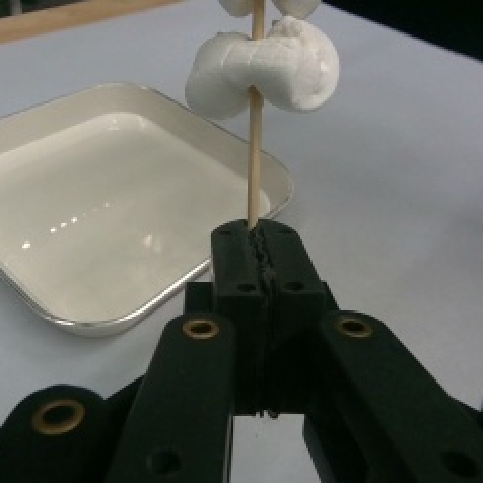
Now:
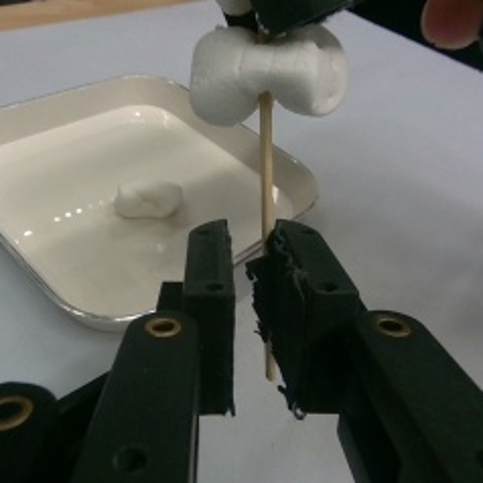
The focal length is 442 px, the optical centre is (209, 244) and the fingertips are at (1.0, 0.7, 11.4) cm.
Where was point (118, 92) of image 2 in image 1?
[94, 101]
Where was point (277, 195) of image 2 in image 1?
[261, 195]
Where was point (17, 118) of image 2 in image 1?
out of view
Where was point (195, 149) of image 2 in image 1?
[174, 152]
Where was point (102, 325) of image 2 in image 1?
[87, 332]
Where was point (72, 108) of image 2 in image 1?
[49, 121]
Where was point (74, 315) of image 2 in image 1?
[58, 325]
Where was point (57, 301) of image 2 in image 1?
[40, 312]
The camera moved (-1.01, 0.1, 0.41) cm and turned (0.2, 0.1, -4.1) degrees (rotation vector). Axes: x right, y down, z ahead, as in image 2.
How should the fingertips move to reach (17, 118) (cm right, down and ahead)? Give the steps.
Same point in image 1: out of view, so can't triangulate
Estimated depth ≈ 23.9 cm
Right of the camera = (x − centre x) × depth / focal length = (17 − 209) × 23.9 / 442 = -10.4 cm
Down from the camera = (y − centre y) × depth / focal length = (118 − 244) × 23.9 / 442 = -6.8 cm
From the fingertips = (right, down, depth) − fingertips = (-10.4, -6.8, 23.9) − (1.0, 0.7, 11.4) = (-11.4, -7.5, 12.5) cm
If I closed now, would that point be between the fingertips? no
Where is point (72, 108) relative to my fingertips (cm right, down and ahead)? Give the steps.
Same point in image 1: (49, 121)
Lens distortion: small
Corrected for the turn = (49, 121) rotated by (-0.2, -0.1, 4.1) degrees = (57, 111)
Shift in x = 57 − 72 = -15 px
Pixels from centre = 57 − 209 = -152 px
Depth = (focal length × move right − pixels from centre × move ahead) / shift = (442 × (-1.01) − (-152) × 0.41) / (-15) = (-446.42 − (-62.32)) / (-15) = -384.1 / (-15) = 25.6 cm
Right of the camera = (x − centre x) × depth / focal length = (72 − 209) × 25.6 / 442 = -7.9 cm
Down from the camera = (y − centre y) × depth / focal length = (108 − 244) × 25.6 / 442 = -7.9 cm
From the fingertips = (right, down, depth) − fingertips = (-7.9, -7.9, 25.6) − (1.0, 0.7, 11.4) = (-8.9, -8.6, 14.2) cm
If I closed now, would that point be between the fingertips? no
